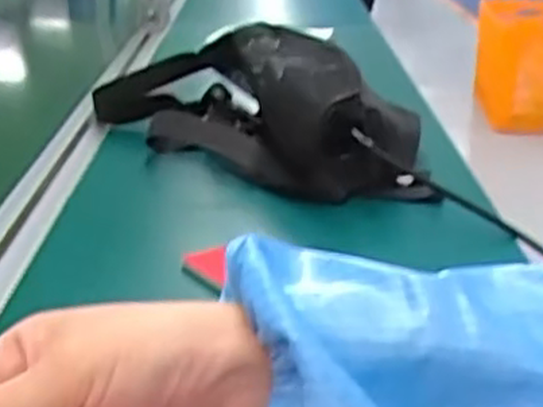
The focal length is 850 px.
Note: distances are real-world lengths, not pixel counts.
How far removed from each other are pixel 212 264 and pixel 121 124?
310 millimetres

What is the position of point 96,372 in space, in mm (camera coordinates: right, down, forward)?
(-53, 52, 263)

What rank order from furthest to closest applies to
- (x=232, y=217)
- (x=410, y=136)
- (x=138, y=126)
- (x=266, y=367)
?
(x=138, y=126)
(x=410, y=136)
(x=232, y=217)
(x=266, y=367)

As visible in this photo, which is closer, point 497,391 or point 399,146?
point 497,391

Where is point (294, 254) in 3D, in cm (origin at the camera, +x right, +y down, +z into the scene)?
(0.9, 1.9, 32.1)

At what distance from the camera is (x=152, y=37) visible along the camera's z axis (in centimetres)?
117.6

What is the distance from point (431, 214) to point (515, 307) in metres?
0.27

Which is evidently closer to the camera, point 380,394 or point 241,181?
point 380,394

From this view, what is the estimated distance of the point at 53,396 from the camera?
258 millimetres

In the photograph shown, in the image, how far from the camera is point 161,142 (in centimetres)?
65.6

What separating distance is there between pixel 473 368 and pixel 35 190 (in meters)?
0.57

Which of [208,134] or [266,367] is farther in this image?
[208,134]

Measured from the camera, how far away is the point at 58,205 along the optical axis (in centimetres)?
78.3

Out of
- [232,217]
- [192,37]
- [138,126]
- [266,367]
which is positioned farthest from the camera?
[192,37]

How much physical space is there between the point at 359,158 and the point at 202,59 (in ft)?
0.91

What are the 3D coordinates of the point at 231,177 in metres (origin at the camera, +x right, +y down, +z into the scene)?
(-0.029, -0.019, 0.627)

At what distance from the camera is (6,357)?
11.28 inches

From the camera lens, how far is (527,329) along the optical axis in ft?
0.97

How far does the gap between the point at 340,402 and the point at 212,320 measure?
0.06 m

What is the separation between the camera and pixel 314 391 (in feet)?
0.83

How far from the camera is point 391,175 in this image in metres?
0.60

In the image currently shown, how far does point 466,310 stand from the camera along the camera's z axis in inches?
11.28

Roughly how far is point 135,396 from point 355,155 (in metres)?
0.35
